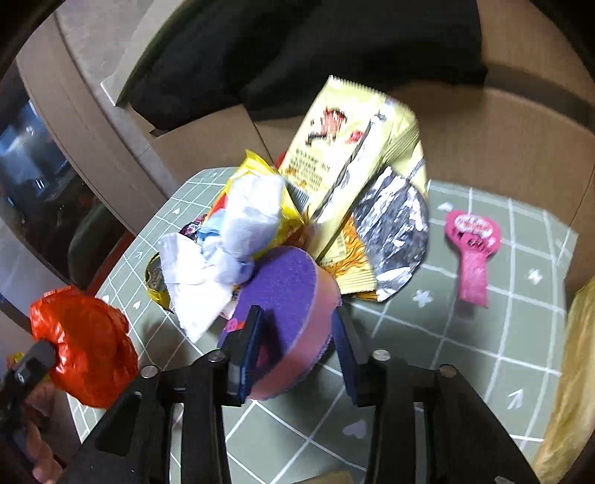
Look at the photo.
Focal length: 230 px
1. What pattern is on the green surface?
It has a grid of white lines with small white shapes.
2. For this image, determine the depth of the pink lollipop-shaped wrapper located at x=472, y=250.
I'd say 12.9 centimetres.
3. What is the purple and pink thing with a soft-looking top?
It looks like a sponge or foam scrubber.
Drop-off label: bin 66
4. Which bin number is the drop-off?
Bin 66
5. what depth is pixel x=350, y=262 at
14.1 centimetres or so.
6. Is pixel x=205, y=318 further back in the scene than pixel x=384, y=384? Reply YES or NO.
YES
7. i need the depth for the silver foil wrapper located at x=394, y=227
Close to 13.5 centimetres.
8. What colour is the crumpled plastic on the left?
Red-orange
